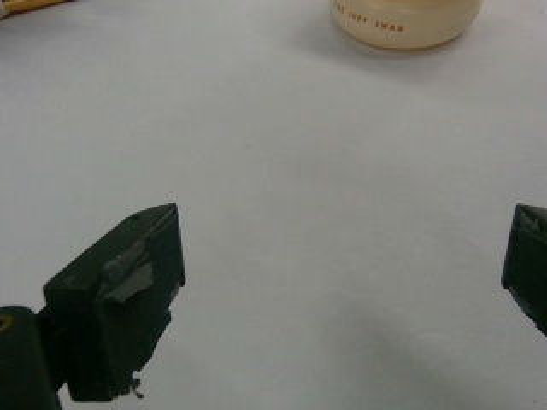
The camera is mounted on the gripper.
Estimate the camera's range to the cream round jar at [407, 21]. (in inches) A rough figure will do. Number only.
=> 9
nearer the camera? pixel [330, 269] or pixel [77, 77]
=> pixel [330, 269]
What depth would a depth sensor at the camera report for pixel [453, 139]? (in inches) A rough figure will do. Number only.
=> 7
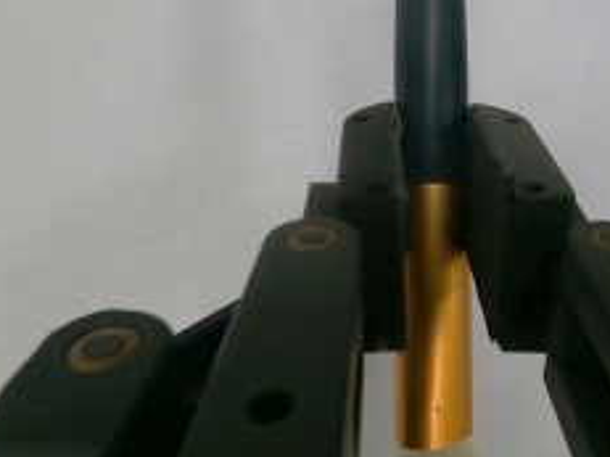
Estimate the camera's range to the gold collar at [431, 328]. (in inches) A rough figure will do. Number only.
=> 4
What depth would a depth sensor at the camera report for pixel [120, 228]? (in inches) A rough figure will do. Number only.
=> 6
